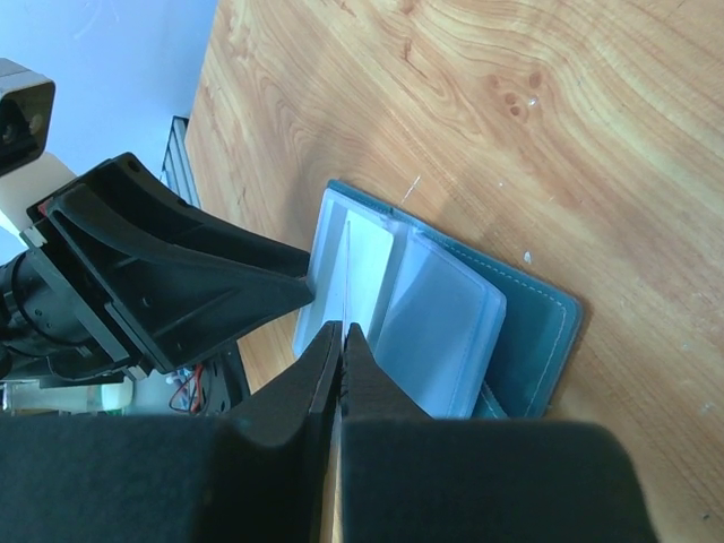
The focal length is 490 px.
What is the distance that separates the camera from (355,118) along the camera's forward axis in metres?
0.253

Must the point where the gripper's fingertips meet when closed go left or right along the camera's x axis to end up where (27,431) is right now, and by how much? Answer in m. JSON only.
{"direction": "left", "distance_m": 0.017}

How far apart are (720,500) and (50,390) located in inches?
32.13

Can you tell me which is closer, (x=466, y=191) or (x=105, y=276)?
(x=466, y=191)

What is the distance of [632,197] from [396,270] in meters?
0.094

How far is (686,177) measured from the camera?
120mm

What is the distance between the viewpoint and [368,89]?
9.61 inches

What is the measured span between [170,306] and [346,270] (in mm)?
86

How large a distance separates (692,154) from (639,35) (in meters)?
0.038

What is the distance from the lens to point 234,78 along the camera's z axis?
42.5 cm

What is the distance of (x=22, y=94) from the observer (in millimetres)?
206

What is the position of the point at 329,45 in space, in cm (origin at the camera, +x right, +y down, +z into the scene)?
(-1.8, -13.1, 28.0)

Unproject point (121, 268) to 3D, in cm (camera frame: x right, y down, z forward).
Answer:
(-11.1, -0.1, 22.3)

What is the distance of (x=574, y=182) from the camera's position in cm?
14.7

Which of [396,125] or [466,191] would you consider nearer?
[466,191]

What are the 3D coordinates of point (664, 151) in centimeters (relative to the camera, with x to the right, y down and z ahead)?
(7.9, -3.1, 12.5)

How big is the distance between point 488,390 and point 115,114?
1.932 ft

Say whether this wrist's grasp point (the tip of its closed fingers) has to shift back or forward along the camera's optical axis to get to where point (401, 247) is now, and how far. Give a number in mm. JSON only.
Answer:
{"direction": "forward", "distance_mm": 49}

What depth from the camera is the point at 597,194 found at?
14.0 centimetres

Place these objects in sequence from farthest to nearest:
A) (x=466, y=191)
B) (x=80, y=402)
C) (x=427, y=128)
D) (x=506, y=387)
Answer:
(x=80, y=402), (x=427, y=128), (x=466, y=191), (x=506, y=387)

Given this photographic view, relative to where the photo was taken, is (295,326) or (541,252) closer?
(541,252)

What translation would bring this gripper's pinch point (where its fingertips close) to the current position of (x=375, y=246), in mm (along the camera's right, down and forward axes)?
(11, -30, 60)

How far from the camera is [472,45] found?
0.184 m

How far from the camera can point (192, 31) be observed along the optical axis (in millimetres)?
542

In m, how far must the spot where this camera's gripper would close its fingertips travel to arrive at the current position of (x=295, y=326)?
0.128

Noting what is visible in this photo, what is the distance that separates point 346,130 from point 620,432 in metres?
0.191

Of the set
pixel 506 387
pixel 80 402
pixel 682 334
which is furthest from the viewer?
pixel 80 402
